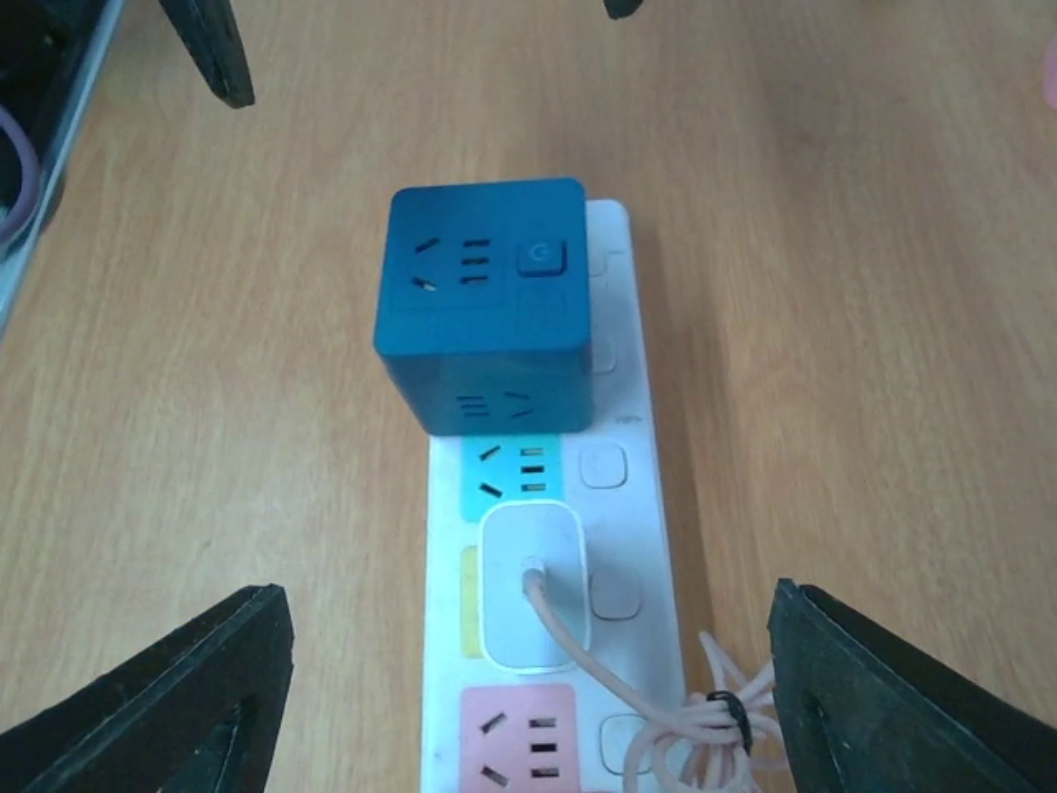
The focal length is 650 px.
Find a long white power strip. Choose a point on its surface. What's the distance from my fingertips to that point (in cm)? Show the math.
Where the fingertips would meet: at (528, 622), depth ~ 9.5 cm
Long white power strip: at (537, 727), depth ~ 18.7 cm
Forward = object depth - fingertip depth = 18.7 - 9.5 = 9.2 cm
Right of the fingertips ~ 0.3 cm
Down from the fingertips ~ 6.3 cm
Distance = sqrt(forward**2 + right**2 + down**2) = sqrt(9.2**2 + 0.3**2 + 6.3**2) = 11.2 cm
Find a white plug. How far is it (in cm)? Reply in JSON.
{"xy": [526, 536], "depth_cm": 16.8}
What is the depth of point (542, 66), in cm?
34.2
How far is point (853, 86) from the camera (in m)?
0.33
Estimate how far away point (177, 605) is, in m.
0.24
